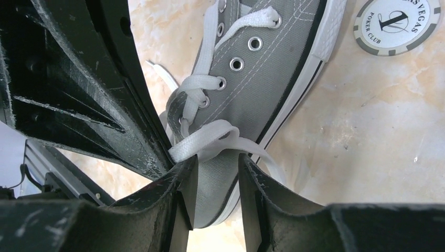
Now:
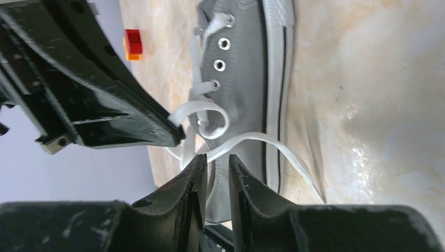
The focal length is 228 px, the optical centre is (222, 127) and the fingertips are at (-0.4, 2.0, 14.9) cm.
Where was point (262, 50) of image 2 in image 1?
[292, 74]
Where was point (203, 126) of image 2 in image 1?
[185, 126]
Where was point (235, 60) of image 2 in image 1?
[257, 69]
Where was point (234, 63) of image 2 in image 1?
[255, 71]
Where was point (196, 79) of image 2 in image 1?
[202, 67]
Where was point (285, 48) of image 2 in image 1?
[310, 82]
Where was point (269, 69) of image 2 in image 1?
[289, 96]
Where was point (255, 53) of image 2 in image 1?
[284, 75]
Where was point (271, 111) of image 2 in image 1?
[267, 135]
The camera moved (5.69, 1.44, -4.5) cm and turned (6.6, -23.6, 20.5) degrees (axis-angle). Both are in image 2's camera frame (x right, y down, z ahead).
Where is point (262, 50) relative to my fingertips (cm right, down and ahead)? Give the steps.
Same point in image 1: (292, 74)
Lens distortion: small
Without the rotation = (292, 74) rotated by (-6.6, 23.6, -20.5) degrees = (385, 48)
Shift in x = 385 − 262 = 123 px
Pixels from centre = 385 − 222 = 163 px
Depth = (focal length × move right − pixels from centre × move ahead) ÷ shift = (228 × 5.69 − 163 × (-4.5)) ÷ 123 = (1297.32 − (-733.5)) ÷ 123 = 2030.82 ÷ 123 = 16.5 cm
Right of the camera = (x − centre x) × depth ÷ focal length = (262 − 222) × 16.5 ÷ 228 = 2.9 cm
Down from the camera = (y − centre y) × depth ÷ focal length = (50 − 127) × 16.5 ÷ 228 = -5.6 cm
From the fingertips = (right, down, depth) − fingertips = (2.9, -5.6, 16.5) − (-0.4, 2.0, 14.9) = (3.3, -7.6, 1.6) cm
Would the fingertips close on that exact spot? no
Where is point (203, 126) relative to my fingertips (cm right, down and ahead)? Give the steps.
Same point in image 1: (185, 126)
Lens distortion: small
Without the rotation = (185, 126) rotated by (-6.6, 23.6, -20.5) degrees = (286, 149)
Shift in x = 286 − 203 = 83 px
Pixels from centre = 286 − 222 = 64 px
Depth = (focal length × move right − pixels from centre × move ahead) ÷ shift = (228 × 5.69 − 64 × (-4.5)) ÷ 83 = (1297.32 − (-288)) ÷ 83 = 1585.32 ÷ 83 = 19.1 cm
Right of the camera = (x − centre x) × depth ÷ focal length = (203 − 222) × 19.1 ÷ 228 = -1.6 cm
Down from the camera = (y − centre y) × depth ÷ focal length = (126 − 127) × 19.1 ÷ 228 = -0.1 cm
From the fingertips = (right, down, depth) − fingertips = (-1.6, -0.1, 19.1) − (-0.4, 2.0, 14.9) = (-1.2, -2.1, 4.2) cm
Would the fingertips close on that exact spot? no
